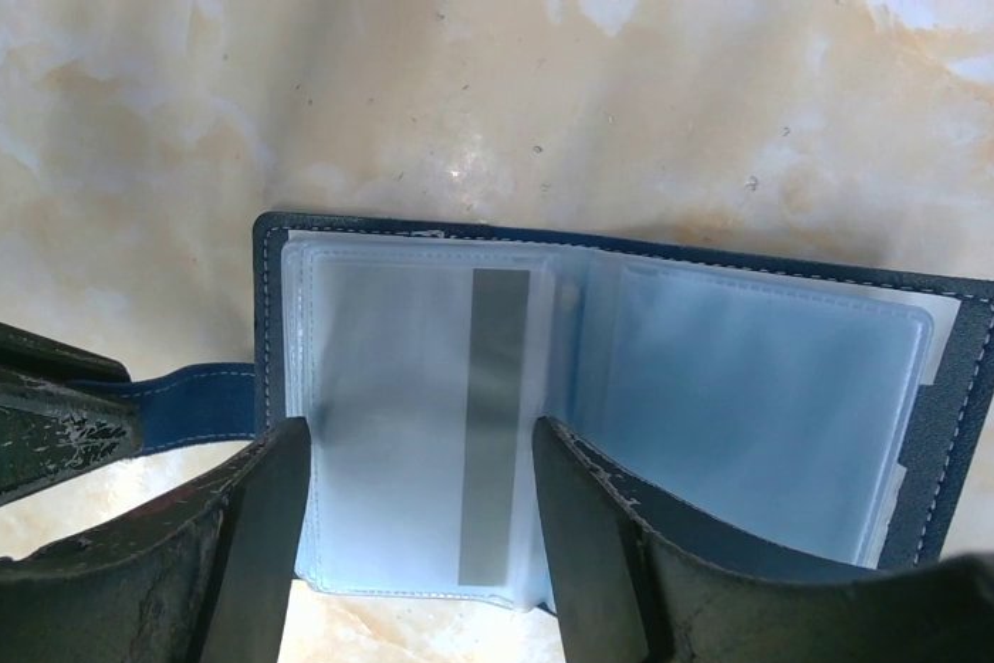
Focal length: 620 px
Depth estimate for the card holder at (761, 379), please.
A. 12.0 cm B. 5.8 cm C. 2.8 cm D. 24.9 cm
A
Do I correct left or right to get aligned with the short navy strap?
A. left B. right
A
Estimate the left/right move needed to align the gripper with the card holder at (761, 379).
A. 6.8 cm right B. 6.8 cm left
A
